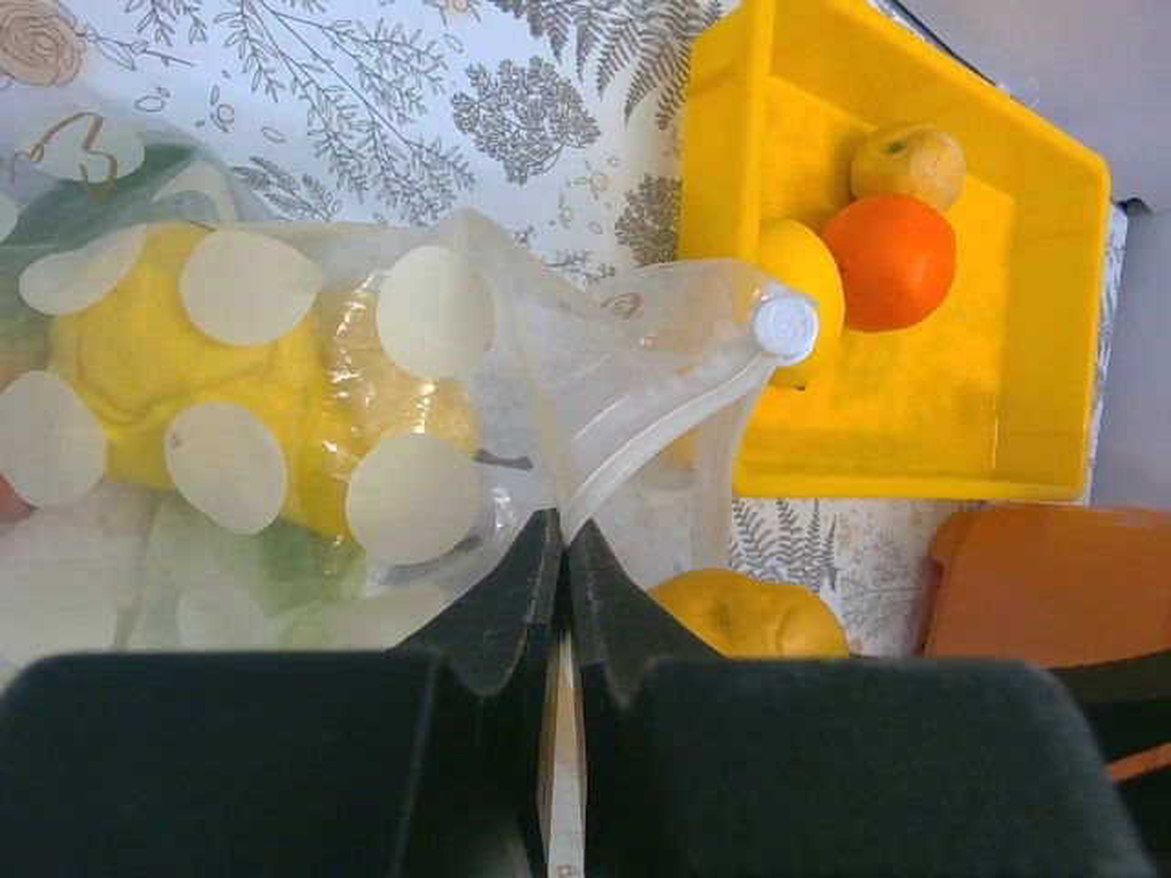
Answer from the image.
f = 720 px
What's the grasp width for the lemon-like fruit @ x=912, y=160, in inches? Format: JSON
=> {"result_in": 1.6}
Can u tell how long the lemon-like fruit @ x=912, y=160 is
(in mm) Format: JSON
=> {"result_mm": 62}
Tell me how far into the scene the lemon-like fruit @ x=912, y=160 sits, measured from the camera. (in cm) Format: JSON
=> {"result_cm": 39.8}
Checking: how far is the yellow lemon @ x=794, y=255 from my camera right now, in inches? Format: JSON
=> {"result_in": 13.2}
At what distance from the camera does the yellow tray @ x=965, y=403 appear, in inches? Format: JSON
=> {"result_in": 21.0}
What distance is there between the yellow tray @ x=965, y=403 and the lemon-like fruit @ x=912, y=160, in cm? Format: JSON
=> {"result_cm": 21.2}
